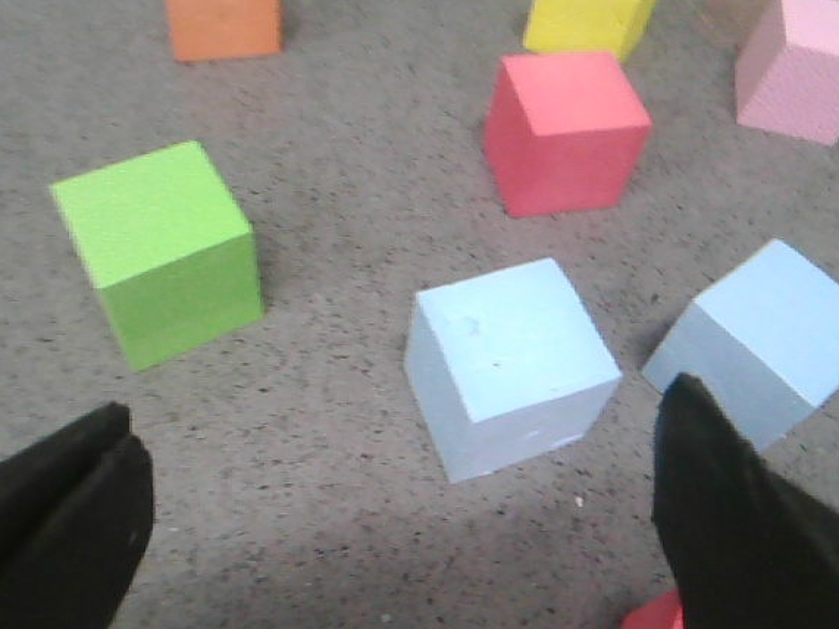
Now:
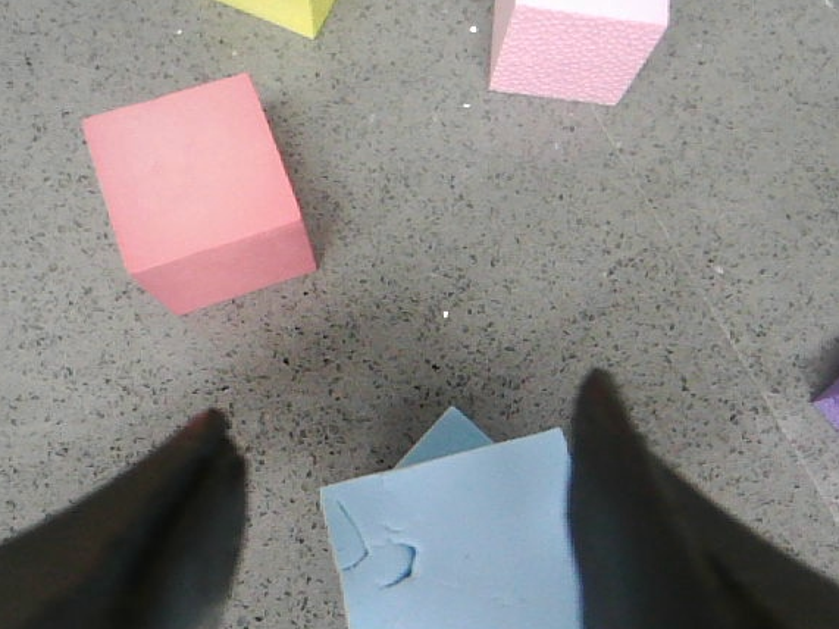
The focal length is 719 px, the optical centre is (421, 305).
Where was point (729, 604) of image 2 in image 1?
on the gripper
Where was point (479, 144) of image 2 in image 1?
[729, 148]
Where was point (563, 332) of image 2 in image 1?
hidden
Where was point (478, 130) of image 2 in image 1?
[727, 140]
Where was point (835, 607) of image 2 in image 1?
on the gripper
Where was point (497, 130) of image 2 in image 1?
[741, 142]
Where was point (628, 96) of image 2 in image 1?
[837, 137]
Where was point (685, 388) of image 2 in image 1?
out of view
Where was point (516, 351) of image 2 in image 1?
hidden
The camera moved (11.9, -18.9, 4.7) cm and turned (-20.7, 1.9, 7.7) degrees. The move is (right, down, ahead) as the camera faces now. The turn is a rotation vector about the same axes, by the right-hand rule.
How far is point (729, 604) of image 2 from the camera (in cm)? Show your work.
Same point in image 1: it moves with the camera, so can't triangulate
Depth ≈ 7.4 cm
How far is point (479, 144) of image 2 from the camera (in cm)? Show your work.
Same point in image 1: (729, 148)
Lens distortion: small
Without the rotation = (729, 148) rotated by (20.7, -1.9, -7.7) degrees = (705, -205)
Parallax in y = -205 - 144 = -349 px
Pixels from centre = -205 - 305 = -510 px
Depth = (focal length · move down - pixels from centre · move ahead) / parallax = (719 · (-18.9) - (-510) · 4.7) / (-349) = (-13589.1 - (-2397)) / (-349) = -11192.1 / (-349) = 32.1 cm
